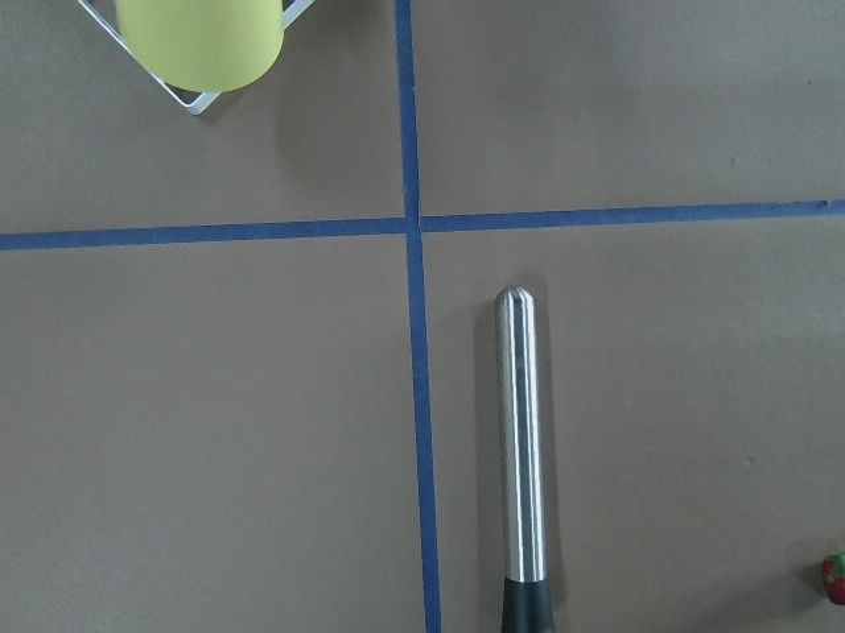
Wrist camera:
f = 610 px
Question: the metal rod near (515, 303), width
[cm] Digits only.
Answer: 2.2

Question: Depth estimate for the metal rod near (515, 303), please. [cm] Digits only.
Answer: 36.4

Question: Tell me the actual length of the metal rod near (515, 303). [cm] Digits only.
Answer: 17.3

